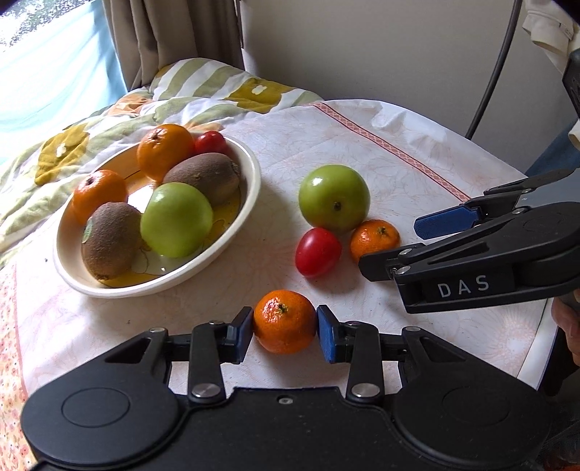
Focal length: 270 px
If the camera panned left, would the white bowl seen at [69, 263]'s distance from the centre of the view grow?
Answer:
no
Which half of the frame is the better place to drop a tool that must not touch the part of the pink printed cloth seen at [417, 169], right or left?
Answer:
left
